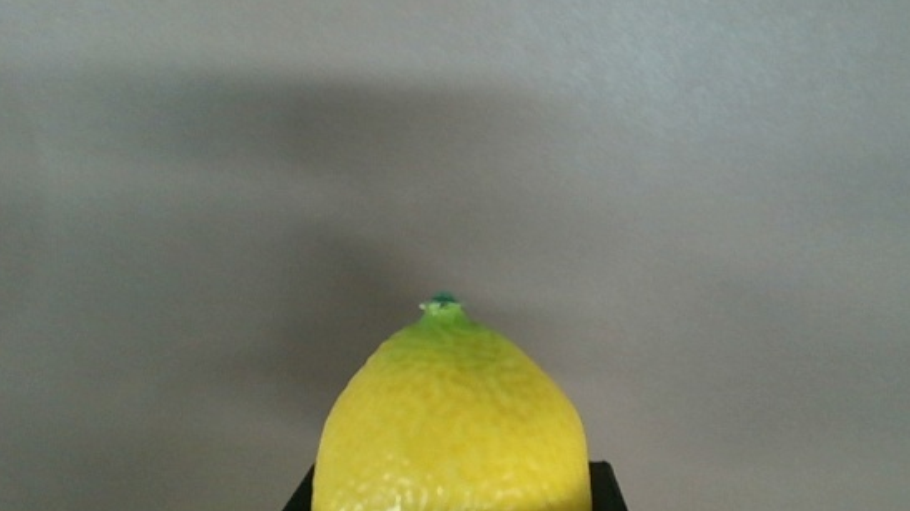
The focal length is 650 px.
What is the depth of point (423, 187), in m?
0.250
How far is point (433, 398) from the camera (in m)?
0.120
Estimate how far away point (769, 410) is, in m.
0.273
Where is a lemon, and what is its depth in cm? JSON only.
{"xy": [451, 483], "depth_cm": 11.0}
